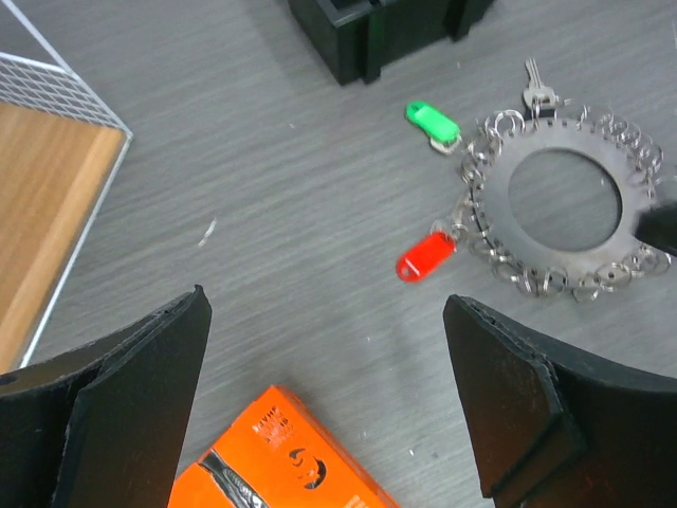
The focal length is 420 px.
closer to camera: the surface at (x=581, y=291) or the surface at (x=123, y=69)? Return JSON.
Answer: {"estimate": "surface at (x=581, y=291)"}
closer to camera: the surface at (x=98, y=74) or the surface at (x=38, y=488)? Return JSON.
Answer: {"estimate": "surface at (x=38, y=488)"}
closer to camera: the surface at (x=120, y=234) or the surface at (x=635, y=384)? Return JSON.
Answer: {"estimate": "surface at (x=635, y=384)"}
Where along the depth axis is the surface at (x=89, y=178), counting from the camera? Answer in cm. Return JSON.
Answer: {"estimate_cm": 32.0}
